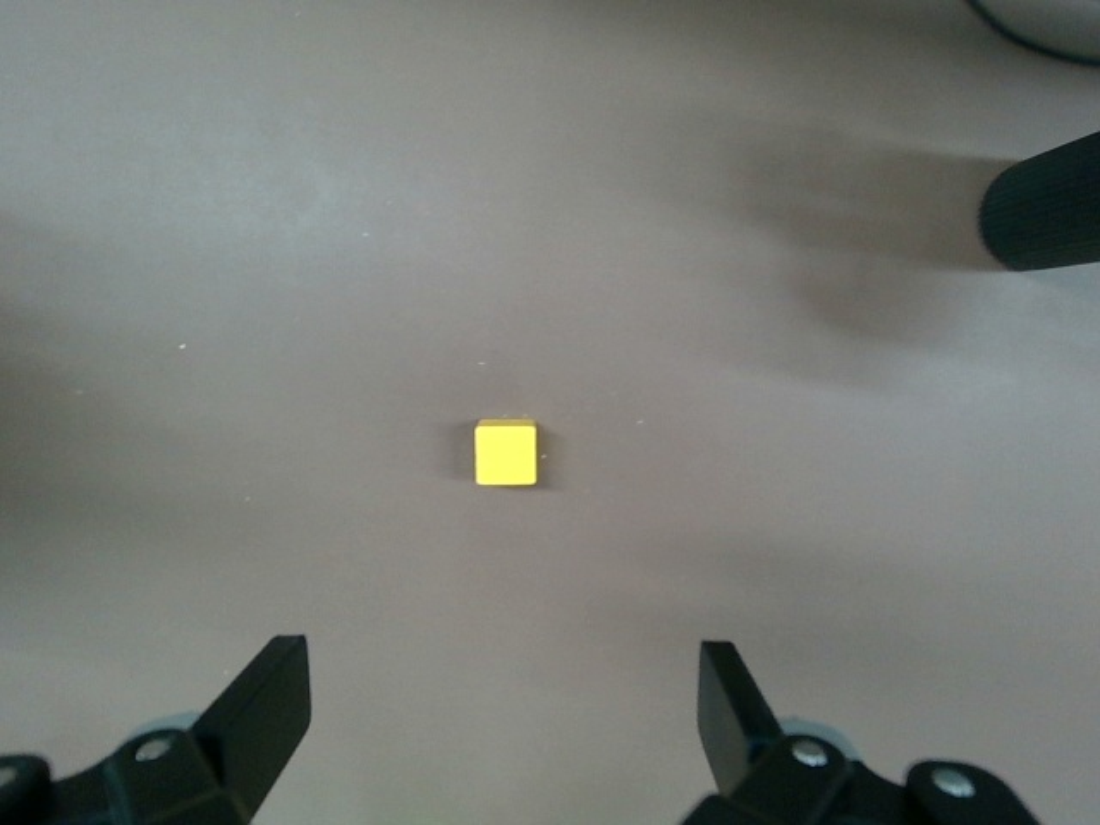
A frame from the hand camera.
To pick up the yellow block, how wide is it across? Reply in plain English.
Maybe 5.1 cm.
